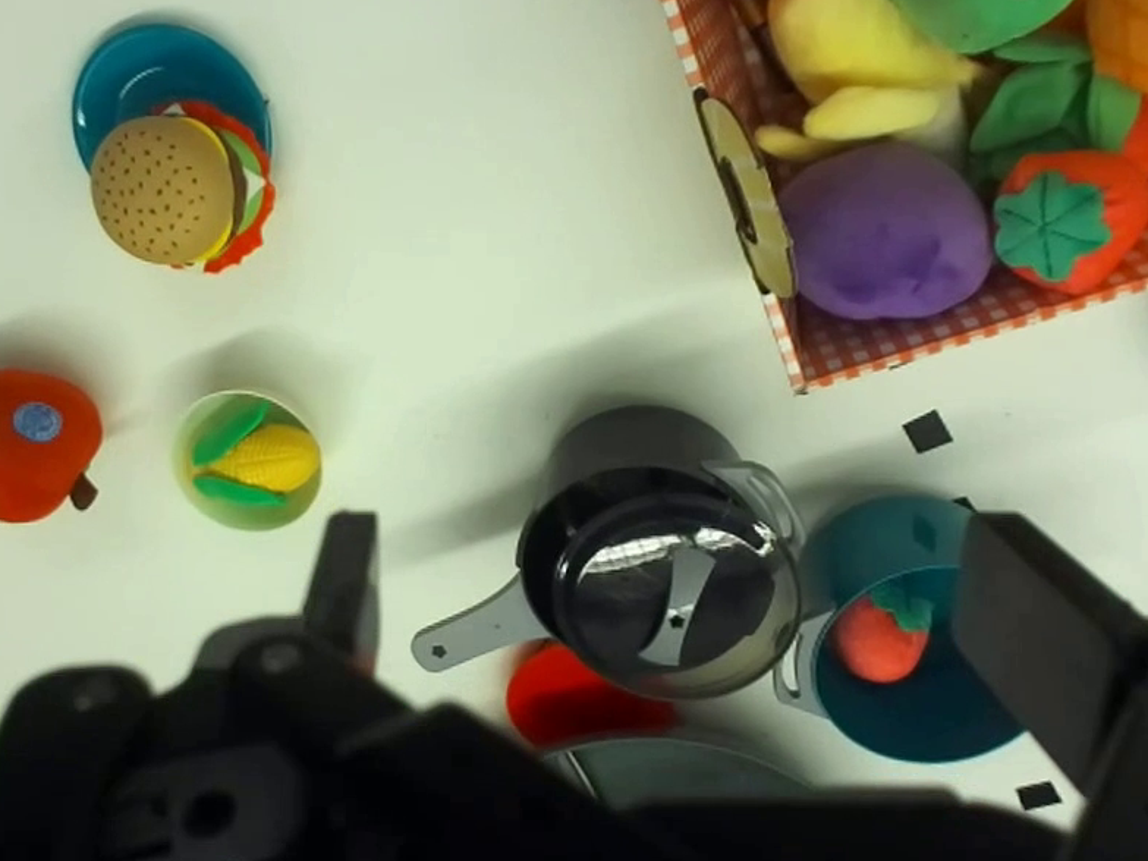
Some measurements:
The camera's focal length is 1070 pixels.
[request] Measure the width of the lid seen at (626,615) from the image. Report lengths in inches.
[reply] About 4.4 inches, judging by the image.
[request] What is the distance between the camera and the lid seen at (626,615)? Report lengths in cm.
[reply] It's 49.6 centimeters away.
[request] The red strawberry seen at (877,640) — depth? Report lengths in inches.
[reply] About 21.2 inches.
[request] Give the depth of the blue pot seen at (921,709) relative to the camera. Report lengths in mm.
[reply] I'd say 554 millimeters.
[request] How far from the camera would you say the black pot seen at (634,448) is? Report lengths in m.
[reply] Around 0.494 meters.
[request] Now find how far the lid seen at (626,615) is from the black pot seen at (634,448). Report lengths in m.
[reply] Approximately 0.077 meters.
